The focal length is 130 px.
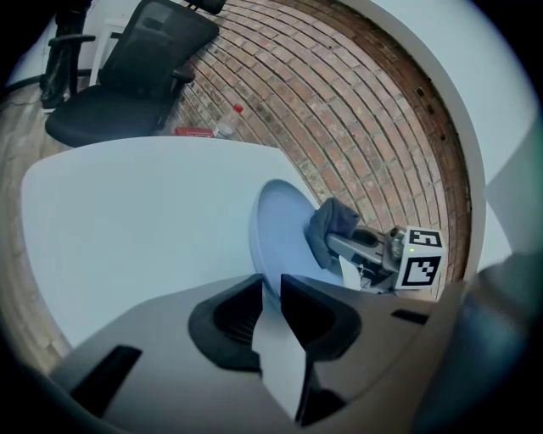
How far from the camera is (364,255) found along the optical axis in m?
0.164

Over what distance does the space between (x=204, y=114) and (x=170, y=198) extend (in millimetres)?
726

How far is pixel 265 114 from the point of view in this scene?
45.1cm

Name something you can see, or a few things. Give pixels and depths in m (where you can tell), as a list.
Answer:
- plate [281, 233]
- cloth [332, 224]: 0.212 m

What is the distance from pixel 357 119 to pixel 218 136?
20.08 inches

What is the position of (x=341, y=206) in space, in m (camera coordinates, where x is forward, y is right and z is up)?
(0.211, 0.125, 0.014)

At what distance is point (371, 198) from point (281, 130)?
451 millimetres

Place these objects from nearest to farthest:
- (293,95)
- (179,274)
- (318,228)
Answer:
(179,274) < (318,228) < (293,95)

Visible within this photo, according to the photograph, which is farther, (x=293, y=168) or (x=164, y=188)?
(x=293, y=168)

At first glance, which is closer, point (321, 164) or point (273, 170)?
point (273, 170)

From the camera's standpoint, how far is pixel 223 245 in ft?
0.419

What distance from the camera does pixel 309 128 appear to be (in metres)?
0.420

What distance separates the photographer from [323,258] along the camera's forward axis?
0.222m

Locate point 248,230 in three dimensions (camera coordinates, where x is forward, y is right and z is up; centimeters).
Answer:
(16.3, -3.0, -2.2)

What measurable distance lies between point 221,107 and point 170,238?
0.699m

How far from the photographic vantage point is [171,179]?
0.361ft

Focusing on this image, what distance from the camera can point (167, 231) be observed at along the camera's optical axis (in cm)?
9.1

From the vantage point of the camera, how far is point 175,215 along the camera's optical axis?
0.101m
